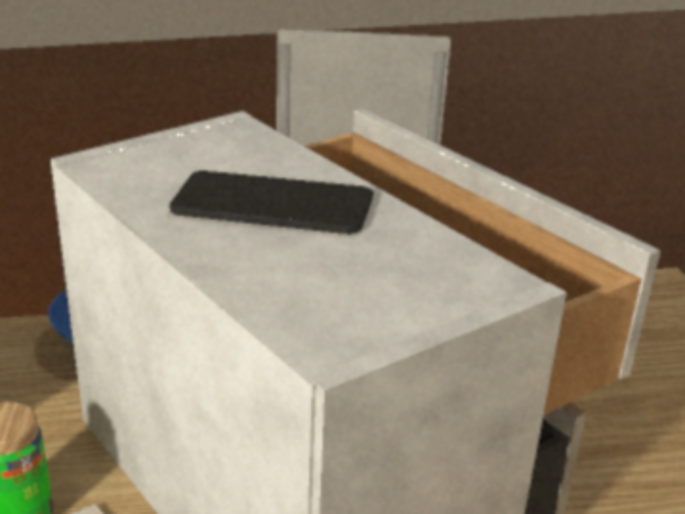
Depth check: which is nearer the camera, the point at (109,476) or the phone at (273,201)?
phone at (273,201)

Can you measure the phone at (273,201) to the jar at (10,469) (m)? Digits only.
0.33

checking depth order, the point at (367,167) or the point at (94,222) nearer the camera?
point at (94,222)

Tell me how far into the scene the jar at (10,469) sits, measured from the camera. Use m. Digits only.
0.84

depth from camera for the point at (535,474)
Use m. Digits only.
0.87

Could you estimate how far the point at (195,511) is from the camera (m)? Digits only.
0.84

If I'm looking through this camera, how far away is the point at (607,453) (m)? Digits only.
1.04

